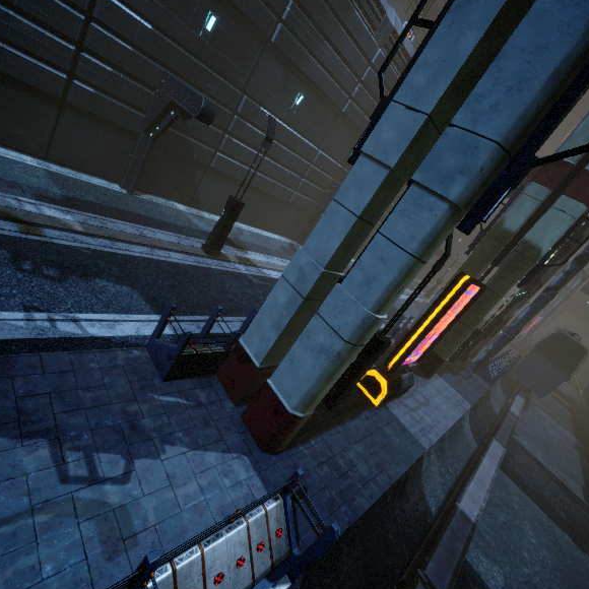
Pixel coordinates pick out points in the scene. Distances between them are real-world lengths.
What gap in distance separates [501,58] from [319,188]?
57.3ft

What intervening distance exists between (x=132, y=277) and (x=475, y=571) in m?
12.0

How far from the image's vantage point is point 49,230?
28.8 feet

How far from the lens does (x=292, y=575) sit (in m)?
4.92

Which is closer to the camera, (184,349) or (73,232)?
(184,349)

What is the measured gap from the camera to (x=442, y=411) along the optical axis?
12.9 m

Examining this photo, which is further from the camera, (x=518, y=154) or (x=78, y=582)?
(x=518, y=154)

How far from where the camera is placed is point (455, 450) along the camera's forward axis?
12637mm

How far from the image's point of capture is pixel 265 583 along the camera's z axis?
4.61m

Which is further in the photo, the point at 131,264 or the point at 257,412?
the point at 131,264

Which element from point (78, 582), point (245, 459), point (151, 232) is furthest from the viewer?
point (151, 232)

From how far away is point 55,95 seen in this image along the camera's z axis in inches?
428

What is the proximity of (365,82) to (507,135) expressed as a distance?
16946 mm

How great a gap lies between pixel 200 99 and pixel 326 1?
28.9 feet

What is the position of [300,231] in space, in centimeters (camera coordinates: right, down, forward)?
(42, -459, 2312)

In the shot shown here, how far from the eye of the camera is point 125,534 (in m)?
4.36

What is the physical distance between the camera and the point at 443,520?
861 cm

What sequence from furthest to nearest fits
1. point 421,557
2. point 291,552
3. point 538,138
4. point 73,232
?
1. point 73,232
2. point 421,557
3. point 291,552
4. point 538,138

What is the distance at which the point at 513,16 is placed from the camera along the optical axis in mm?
4547

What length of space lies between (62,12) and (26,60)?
71.7 inches

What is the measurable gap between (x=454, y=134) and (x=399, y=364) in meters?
6.89

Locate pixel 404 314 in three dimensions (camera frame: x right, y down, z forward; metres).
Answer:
(7.84, 1.36, 23.01)

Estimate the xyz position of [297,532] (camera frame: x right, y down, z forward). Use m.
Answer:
(0.05, 4.02, 5.64)
